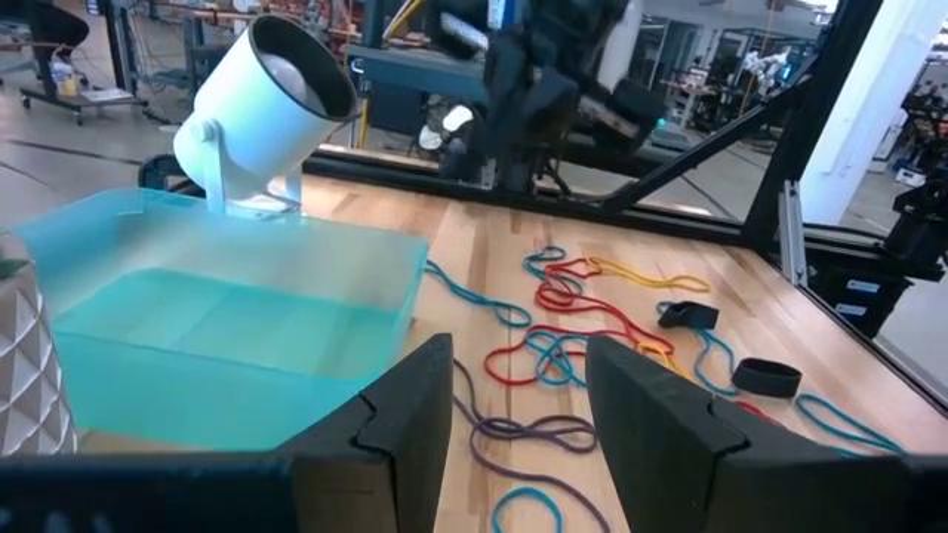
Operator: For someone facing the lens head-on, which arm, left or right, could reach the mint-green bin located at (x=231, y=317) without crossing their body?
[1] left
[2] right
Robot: [2]
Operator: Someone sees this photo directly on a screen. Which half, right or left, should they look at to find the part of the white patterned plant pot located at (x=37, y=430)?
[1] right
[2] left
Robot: [2]
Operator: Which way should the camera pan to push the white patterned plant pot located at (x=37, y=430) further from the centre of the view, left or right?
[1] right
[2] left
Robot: [1]
